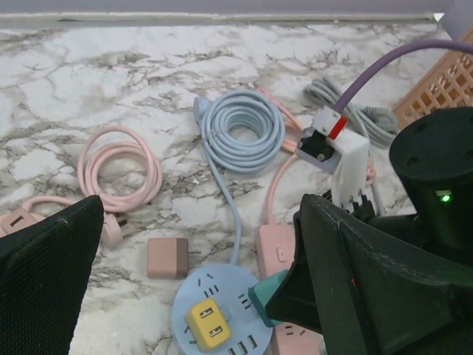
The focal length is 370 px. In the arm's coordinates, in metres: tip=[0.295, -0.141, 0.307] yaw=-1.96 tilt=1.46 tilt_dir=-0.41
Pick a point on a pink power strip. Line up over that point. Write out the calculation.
Pink power strip: at (272, 251)
Spot straight below the gripper: (154, 322)
Offset right in the image ≈ 0.129 m
Offset up in the image ≈ 0.076 m
Image right, in the arm's axes = (cos(yaw), sin(yaw)) = (cos(-1.96), sin(-1.96)) = (-0.379, -0.925)
Image up, in the arm's axes = (-sin(yaw), cos(yaw)) = (0.925, -0.379)
Move = offset right × image right + offset up × image up = 0.129 × (-0.379, -0.925) + 0.076 × (0.925, -0.379) = (0.021, -0.148) m
Goal = tip + move = (0.295, -0.141) + (0.021, -0.148) = (0.316, -0.289) m
Length of the move = √(0.021² + (-0.148)²) = 0.149 m
Lined up before moving (within 0.02 m)? 0.149 ≥ 0.02, so no
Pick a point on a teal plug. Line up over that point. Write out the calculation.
Teal plug: at (262, 292)
Spot straight below the gripper: (154, 322)
Offset right in the image ≈ 0.095 m
Offset up in the image ≈ 0.016 m
Image right, in the arm's axes = (cos(yaw), sin(yaw)) = (cos(-1.96), sin(-1.96)) = (-0.379, -0.925)
Image up, in the arm's axes = (-sin(yaw), cos(yaw)) = (0.925, -0.379)
Move = offset right × image right + offset up × image up = 0.095 × (-0.379, -0.925) + 0.016 × (0.925, -0.379) = (-0.021, -0.094) m
Goal = tip + move = (0.295, -0.141) + (-0.021, -0.094) = (0.274, -0.235) m
Length of the move = √((-0.021)² + (-0.094)²) = 0.096 m
Lined up before moving (within 0.02 m)? 0.096 ≥ 0.02, so no
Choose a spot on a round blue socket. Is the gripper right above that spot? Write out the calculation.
Round blue socket: at (220, 281)
Spot straight below the gripper: (154, 322)
Offset right in the image ≈ 0.066 m
Offset up in the image ≈ 0.039 m
Image right, in the arm's axes = (cos(yaw), sin(yaw)) = (cos(-1.96), sin(-1.96)) = (-0.379, -0.925)
Image up, in the arm's axes = (-sin(yaw), cos(yaw)) = (0.925, -0.379)
Move = offset right × image right + offset up × image up = 0.066 × (-0.379, -0.925) + 0.039 × (0.925, -0.379) = (0.011, -0.076) m
Goal = tip + move = (0.295, -0.141) + (0.011, -0.076) = (0.306, -0.217) m
Length of the move = √(0.011² + (-0.076)²) = 0.077 m
Lined up (within 0.02 m)? 0.077 ≥ 0.02, so no
